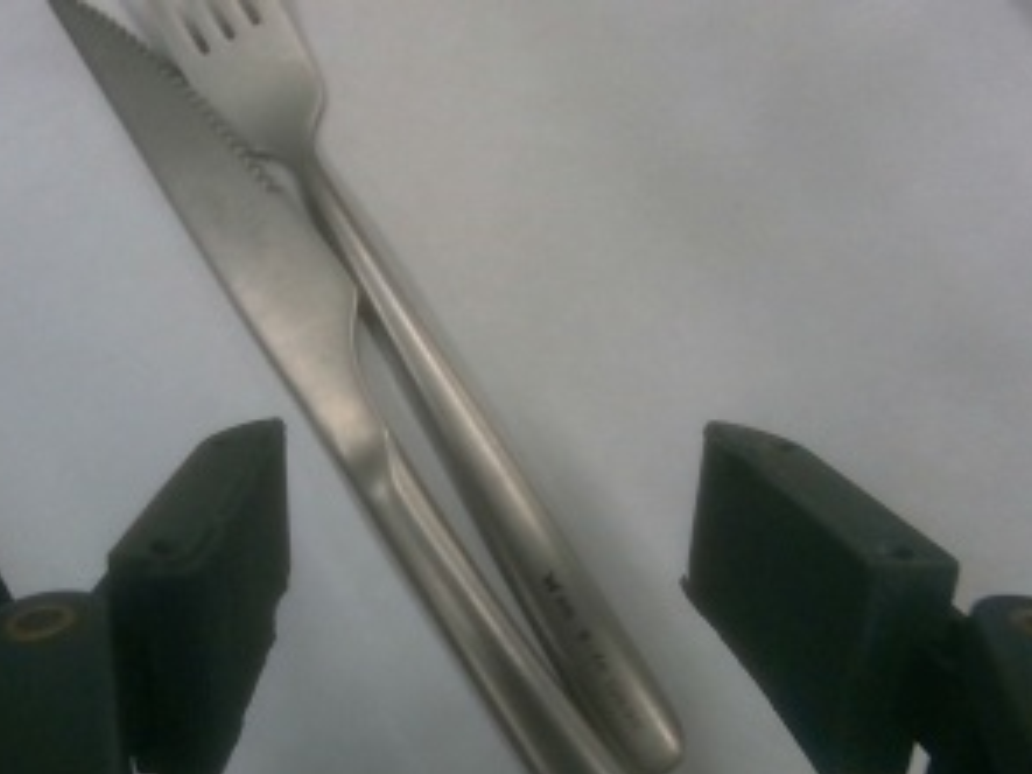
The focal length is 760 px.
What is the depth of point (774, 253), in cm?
14.0
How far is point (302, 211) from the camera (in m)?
0.150
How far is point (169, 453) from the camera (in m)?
0.145
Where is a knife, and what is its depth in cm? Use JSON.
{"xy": [285, 281], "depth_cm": 14.8}
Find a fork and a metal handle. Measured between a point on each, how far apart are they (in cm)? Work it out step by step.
Fork: pixel (239, 54), depth ≈ 15.5 cm
Metal handle: pixel (585, 639), depth ≈ 13.4 cm
Difference in the image plane ≈ 13.1 cm
Depth difference = 15.5 − 13.4 = 2.1 cm
Straight-line distance = √(difference in the image plane² + depth difference²) = √(13.1² + 2.1²) = 13.3 cm
